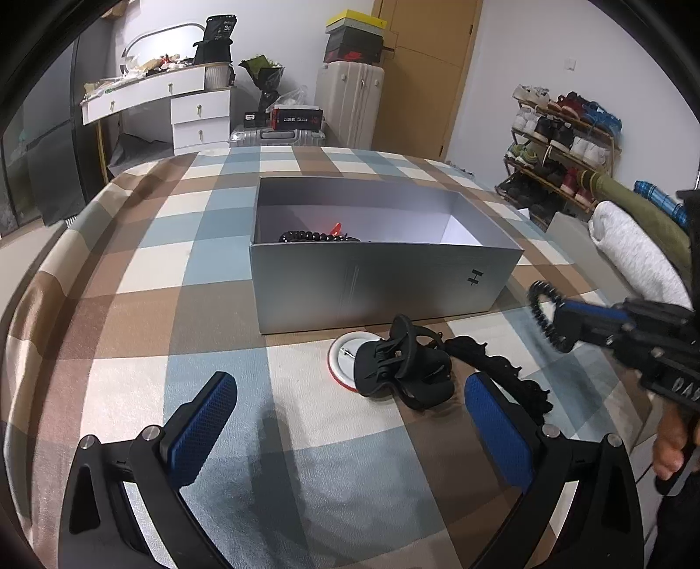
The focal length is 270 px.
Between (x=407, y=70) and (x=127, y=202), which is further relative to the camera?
(x=407, y=70)

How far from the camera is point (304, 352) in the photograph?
0.515 ft

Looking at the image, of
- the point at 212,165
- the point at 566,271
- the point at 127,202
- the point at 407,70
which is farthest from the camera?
the point at 407,70

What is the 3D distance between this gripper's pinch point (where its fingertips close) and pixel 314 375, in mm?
27

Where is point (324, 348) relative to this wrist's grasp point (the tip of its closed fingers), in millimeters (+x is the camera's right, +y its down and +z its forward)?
(-15, -5, 31)

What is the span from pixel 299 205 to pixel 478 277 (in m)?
0.147

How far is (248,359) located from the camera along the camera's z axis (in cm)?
14.6

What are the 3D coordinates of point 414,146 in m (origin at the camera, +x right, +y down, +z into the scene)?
(0.538, -1.281, 1.968)

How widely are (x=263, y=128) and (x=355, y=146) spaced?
1.835 ft

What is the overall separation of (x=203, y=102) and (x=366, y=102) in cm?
89.9

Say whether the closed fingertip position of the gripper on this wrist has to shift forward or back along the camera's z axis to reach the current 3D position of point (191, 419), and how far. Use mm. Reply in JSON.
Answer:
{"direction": "back", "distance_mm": 59}

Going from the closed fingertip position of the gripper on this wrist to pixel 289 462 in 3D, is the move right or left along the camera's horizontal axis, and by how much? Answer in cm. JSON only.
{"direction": "left", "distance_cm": 2.9}

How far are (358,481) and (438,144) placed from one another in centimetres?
250.9

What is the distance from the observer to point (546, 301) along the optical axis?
0.241m

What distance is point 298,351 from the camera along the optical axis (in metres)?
0.157

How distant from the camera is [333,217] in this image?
221mm

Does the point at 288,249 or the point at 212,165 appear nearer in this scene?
the point at 288,249

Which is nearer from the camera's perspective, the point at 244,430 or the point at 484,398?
the point at 484,398

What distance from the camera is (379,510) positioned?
9.7 cm

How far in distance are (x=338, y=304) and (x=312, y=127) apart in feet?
4.189

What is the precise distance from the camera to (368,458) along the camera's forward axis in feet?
0.382

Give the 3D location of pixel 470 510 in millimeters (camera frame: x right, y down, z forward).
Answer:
(62, 109, 97)

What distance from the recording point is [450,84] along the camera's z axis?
5.238ft

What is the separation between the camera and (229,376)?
4.03 inches

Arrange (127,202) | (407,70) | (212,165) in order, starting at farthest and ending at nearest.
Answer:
(407,70) → (212,165) → (127,202)

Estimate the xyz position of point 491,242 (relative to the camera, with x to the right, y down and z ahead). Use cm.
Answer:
(11.7, -4.7, 19.8)

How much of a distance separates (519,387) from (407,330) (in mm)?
100
